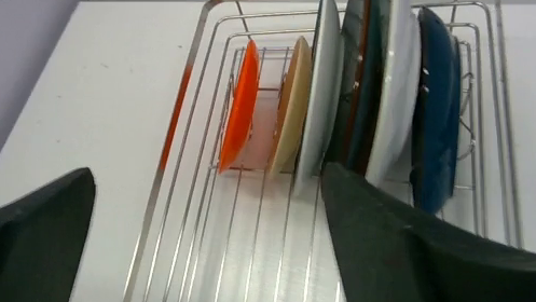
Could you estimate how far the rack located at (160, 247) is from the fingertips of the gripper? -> Something like 383 millimeters.
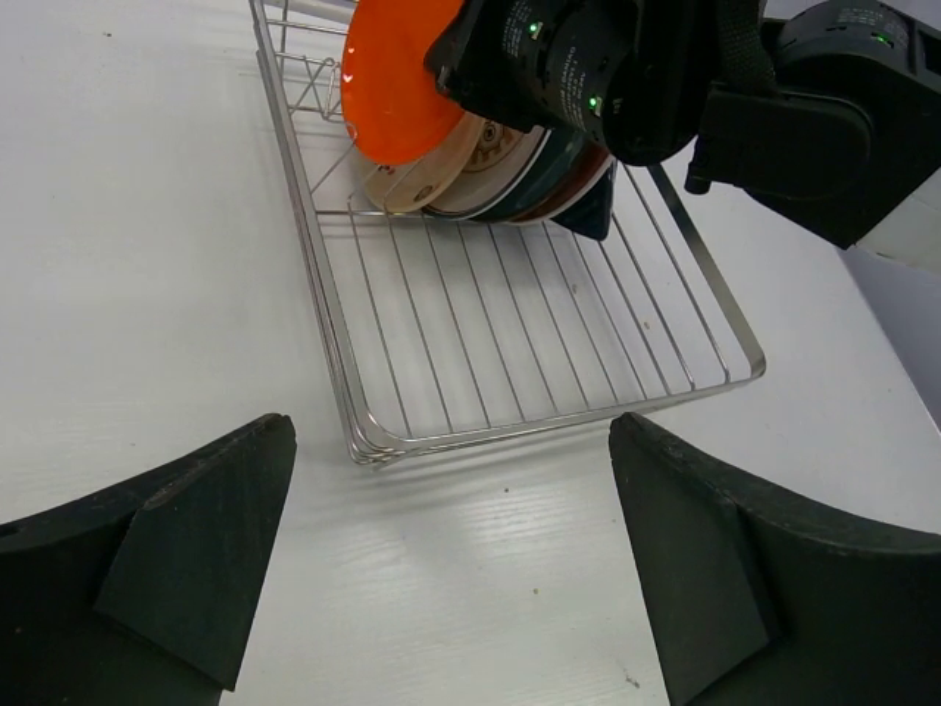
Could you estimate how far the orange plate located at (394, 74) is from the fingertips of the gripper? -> Something like 320 millimeters.
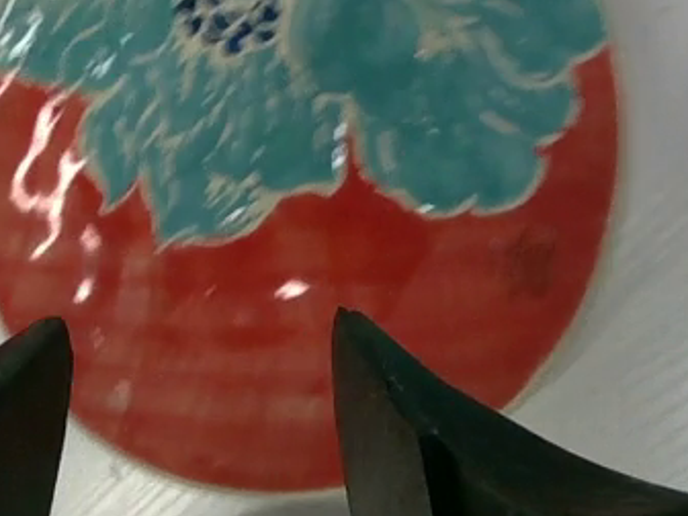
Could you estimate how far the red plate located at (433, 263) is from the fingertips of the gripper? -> Something like 114 millimeters.
